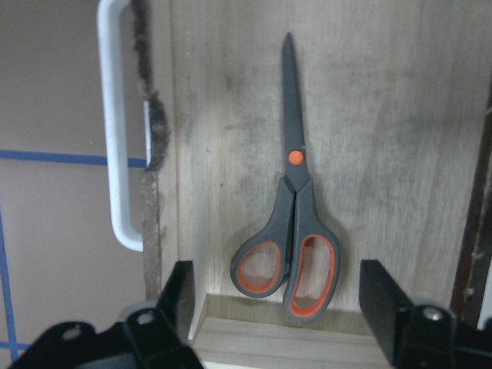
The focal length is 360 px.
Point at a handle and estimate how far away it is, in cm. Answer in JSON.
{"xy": [260, 263], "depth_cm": 28.8}
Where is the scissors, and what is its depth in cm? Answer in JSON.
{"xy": [294, 242], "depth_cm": 26.8}
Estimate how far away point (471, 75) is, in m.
0.23
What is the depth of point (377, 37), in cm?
23.5
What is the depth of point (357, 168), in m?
0.26
